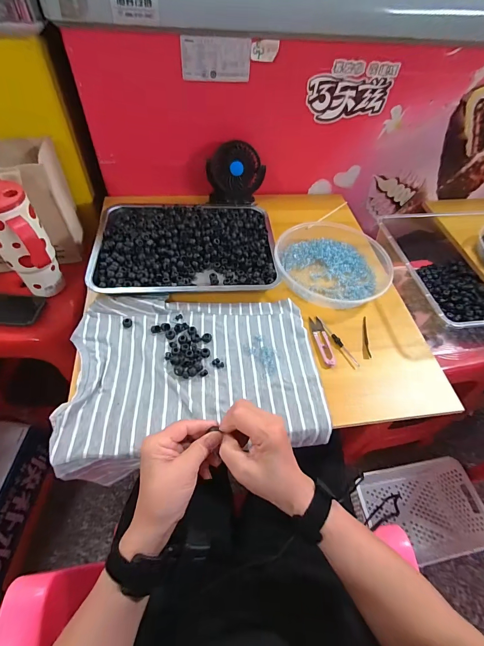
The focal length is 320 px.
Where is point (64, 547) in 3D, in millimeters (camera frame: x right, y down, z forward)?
(-444, 562, 802)

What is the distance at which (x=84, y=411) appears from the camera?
17.67 inches

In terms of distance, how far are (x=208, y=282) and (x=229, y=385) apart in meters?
0.218

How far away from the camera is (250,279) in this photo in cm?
60.4

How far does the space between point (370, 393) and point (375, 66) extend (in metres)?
0.629

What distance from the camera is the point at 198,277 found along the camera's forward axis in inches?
24.55

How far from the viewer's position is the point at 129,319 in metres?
0.537

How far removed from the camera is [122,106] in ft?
2.004

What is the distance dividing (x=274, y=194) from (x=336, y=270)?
287 millimetres

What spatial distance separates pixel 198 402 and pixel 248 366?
9.7cm

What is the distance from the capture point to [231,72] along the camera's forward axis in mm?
603

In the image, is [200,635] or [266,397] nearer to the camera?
[200,635]

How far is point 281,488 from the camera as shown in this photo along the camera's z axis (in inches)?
13.04

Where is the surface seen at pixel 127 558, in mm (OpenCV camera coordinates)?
(-108, 223, 303)

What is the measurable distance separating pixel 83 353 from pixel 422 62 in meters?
0.839

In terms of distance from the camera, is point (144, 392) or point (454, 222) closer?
point (144, 392)

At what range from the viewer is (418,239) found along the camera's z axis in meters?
1.095

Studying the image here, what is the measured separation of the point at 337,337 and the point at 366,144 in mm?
512

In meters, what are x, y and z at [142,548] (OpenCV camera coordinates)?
(-0.095, 0.217, 0.308)

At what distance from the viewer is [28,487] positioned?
2.493 ft

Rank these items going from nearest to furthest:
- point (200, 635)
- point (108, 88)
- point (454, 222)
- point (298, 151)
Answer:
1. point (200, 635)
2. point (108, 88)
3. point (298, 151)
4. point (454, 222)

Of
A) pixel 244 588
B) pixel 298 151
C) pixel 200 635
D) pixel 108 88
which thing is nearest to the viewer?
pixel 200 635

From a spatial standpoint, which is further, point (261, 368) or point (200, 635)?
point (261, 368)
